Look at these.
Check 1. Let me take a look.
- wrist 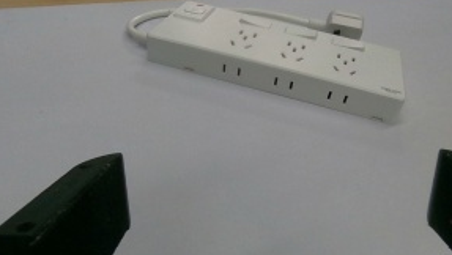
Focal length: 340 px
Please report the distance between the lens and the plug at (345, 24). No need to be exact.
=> 330 millimetres
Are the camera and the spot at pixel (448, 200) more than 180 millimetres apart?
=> no
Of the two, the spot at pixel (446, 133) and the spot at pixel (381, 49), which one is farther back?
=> the spot at pixel (381, 49)
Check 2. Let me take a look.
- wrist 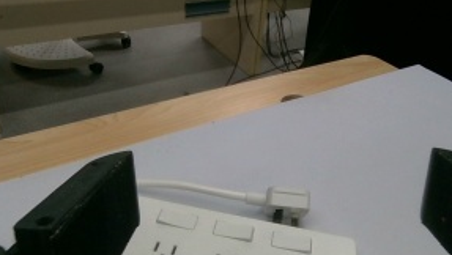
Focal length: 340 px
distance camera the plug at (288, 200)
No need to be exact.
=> 270 millimetres
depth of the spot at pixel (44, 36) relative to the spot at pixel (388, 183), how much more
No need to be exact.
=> 953 millimetres
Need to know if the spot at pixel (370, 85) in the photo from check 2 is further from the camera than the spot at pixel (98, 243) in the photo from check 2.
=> yes
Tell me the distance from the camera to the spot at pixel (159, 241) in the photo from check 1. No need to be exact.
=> 175 millimetres
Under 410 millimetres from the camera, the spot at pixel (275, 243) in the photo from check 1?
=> yes
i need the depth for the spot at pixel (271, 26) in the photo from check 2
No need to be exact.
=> 1788 millimetres
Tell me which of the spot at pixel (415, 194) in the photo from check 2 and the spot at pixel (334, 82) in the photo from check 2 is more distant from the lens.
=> the spot at pixel (334, 82) in the photo from check 2
